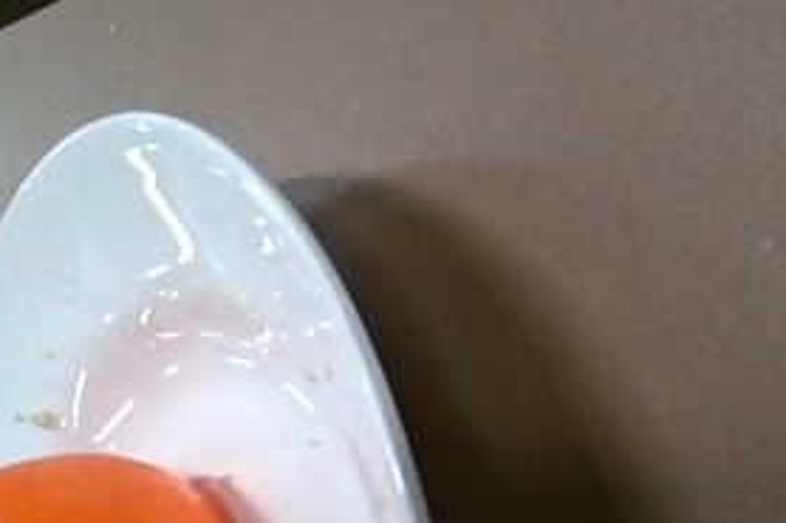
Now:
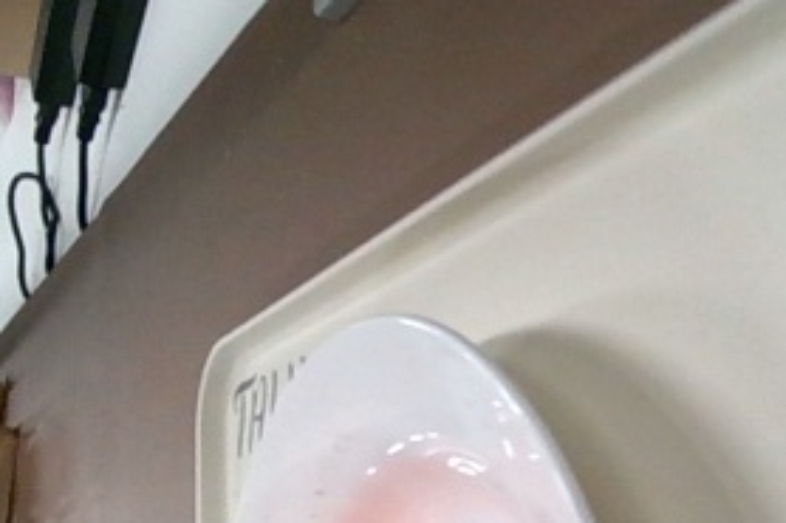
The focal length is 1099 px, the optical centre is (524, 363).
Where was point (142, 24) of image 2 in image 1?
out of view
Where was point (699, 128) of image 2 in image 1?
out of view
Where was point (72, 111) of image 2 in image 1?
out of view
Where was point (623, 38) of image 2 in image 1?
out of view
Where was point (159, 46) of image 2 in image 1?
out of view
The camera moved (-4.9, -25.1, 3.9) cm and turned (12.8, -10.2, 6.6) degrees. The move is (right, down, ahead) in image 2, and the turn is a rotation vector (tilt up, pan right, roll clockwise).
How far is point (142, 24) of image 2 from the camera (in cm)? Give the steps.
Same point in image 1: out of view, so can't triangulate
Depth ~ 63.7 cm
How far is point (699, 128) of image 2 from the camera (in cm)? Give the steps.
Same point in image 1: out of view, so can't triangulate
Depth ~ 22.0 cm
